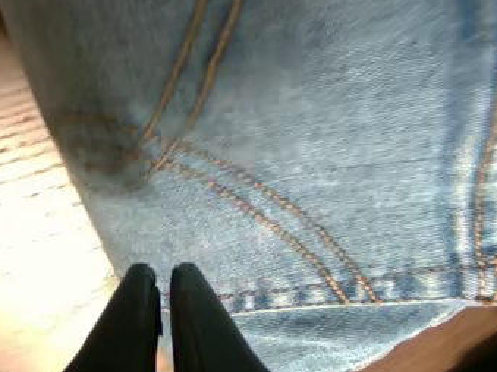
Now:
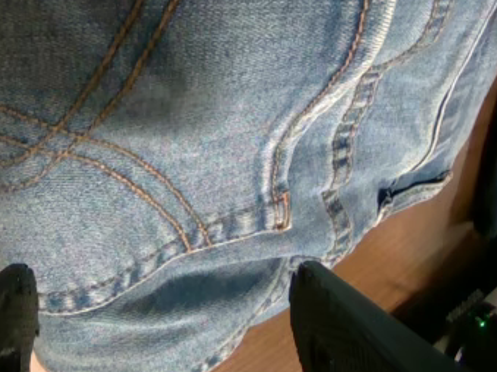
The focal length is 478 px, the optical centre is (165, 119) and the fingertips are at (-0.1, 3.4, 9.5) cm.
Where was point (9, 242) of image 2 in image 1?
[123, 243]
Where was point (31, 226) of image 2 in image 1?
[140, 229]
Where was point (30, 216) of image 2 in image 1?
[137, 219]
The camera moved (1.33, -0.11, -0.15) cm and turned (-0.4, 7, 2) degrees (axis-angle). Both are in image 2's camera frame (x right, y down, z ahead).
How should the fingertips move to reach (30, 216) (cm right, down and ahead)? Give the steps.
Match in image 1: (137, 219)
Lens distortion: small
Corrected for the turn = (137, 219) rotated by (0.4, -7, -2) degrees = (81, 219)
Shift in x = 81 - 30 = 51 px
Pixels from centre = 81 - 165 = -84 px
Depth = (focal length * move right - pixels from centre * move ahead) / shift = (478 * 1.33 - (-84) * (-0.15)) / 51 = (635.74 - 12.6) / 51 = 623.14 / 51 = 12.2 cm
Right of the camera = (x - centre x) * depth / focal length = (30 - 165) * 12.2 / 478 = -3.4 cm
Down from the camera = (y - centre y) * depth / focal length = (216 - 119) * 12.2 / 478 = 2.5 cm
Offset = (right, down, depth) - fingertips = (-3.4, 2.5, 12.2) - (-0.1, 3.4, 9.5) = (-3.3, -0.9, 2.7) cm
Would the fingertips close on that exact spot? no
